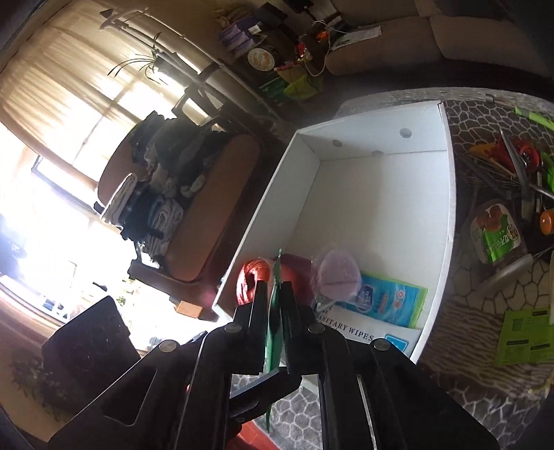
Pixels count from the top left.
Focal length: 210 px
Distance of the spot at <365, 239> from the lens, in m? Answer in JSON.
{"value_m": 0.32}
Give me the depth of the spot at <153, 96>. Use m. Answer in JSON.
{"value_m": 1.10}
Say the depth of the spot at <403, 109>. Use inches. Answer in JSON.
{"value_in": 9}
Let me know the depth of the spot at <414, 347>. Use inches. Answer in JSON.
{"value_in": 7}
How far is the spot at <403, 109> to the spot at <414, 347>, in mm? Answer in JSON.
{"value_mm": 328}
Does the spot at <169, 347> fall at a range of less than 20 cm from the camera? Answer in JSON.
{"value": true}
